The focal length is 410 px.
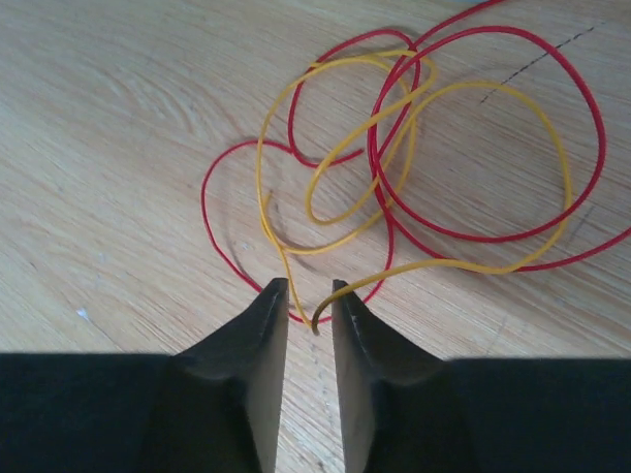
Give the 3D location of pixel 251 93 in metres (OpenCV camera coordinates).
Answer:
(-0.032, -0.071, 0.202)

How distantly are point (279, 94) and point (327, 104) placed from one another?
27 millimetres

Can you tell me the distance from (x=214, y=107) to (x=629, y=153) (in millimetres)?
182

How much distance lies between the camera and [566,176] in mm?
143

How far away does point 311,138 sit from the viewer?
0.188m

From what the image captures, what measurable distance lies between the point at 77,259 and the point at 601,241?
11.37 inches

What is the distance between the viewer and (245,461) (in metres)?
0.064

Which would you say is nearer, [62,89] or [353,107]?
[353,107]

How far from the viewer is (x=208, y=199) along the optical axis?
21.7 cm

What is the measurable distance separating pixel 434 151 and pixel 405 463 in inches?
5.50

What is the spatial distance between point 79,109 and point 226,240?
0.472ft

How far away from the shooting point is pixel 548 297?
0.484ft

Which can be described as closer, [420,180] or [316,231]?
[420,180]

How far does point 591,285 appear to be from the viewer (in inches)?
5.57

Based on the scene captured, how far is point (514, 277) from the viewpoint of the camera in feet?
0.500

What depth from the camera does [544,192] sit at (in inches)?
5.77

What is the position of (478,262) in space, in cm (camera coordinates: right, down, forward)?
(6.4, 1.0, 15.8)

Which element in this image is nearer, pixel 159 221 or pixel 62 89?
pixel 159 221

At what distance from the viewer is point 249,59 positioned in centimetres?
20.1

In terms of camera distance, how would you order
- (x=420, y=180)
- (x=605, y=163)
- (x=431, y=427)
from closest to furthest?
(x=431, y=427)
(x=605, y=163)
(x=420, y=180)

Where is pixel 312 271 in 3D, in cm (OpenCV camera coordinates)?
(-0.1, 1.6, 19.1)

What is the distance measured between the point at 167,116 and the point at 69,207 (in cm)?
10.4

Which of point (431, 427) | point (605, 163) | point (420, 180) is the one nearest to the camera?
point (431, 427)
